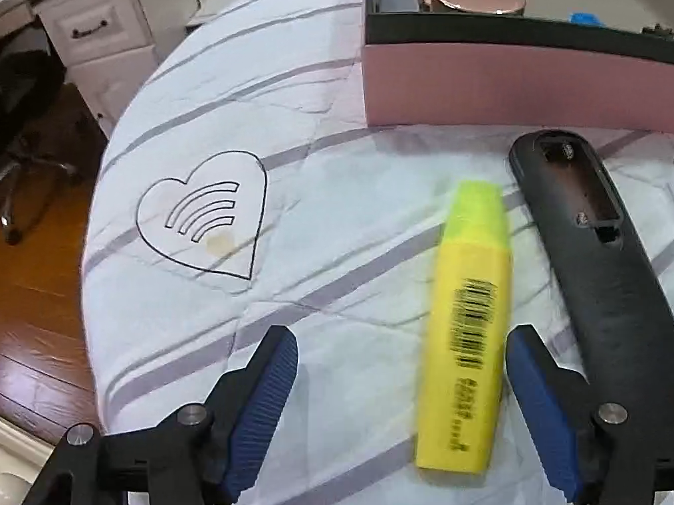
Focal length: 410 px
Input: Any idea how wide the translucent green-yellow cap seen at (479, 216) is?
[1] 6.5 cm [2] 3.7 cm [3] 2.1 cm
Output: 3
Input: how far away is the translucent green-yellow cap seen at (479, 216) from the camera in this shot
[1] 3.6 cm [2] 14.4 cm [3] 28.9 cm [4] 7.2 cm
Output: 2
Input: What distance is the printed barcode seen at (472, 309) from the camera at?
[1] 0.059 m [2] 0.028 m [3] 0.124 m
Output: 3
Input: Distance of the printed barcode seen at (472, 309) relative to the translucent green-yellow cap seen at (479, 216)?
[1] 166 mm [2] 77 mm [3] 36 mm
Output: 3
